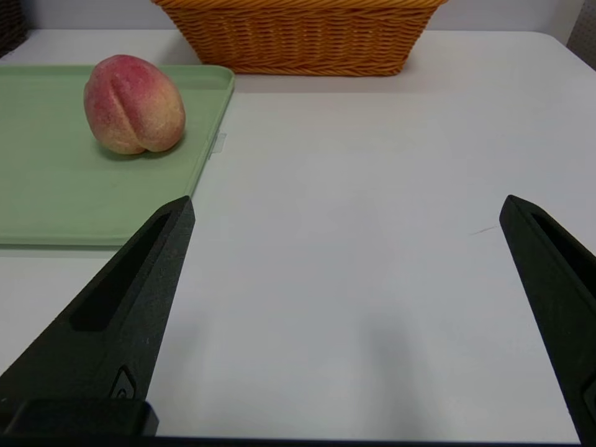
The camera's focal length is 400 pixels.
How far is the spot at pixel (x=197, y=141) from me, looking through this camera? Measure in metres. It's roughly 0.349 m from the lens.
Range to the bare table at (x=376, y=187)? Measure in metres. 0.300 m from the camera.
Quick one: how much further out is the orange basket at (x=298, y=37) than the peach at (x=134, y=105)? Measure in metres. 0.120 m farther.
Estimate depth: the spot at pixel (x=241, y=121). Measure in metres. I'd say 0.378 m.
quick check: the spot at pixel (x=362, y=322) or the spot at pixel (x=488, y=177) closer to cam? The spot at pixel (x=362, y=322) is the nearer one.
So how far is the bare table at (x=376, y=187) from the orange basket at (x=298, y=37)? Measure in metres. It's about 0.206 m.
